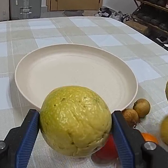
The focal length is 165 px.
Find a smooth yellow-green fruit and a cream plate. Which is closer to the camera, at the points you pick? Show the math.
Smooth yellow-green fruit: pixel (75, 125), depth ≈ 9.7 cm
Cream plate: pixel (52, 68), depth ≈ 35.5 cm
Comparison: 9.7 < 35.5
Closer: smooth yellow-green fruit
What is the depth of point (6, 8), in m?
1.773
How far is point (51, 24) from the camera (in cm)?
61.0
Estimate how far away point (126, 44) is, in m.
0.533
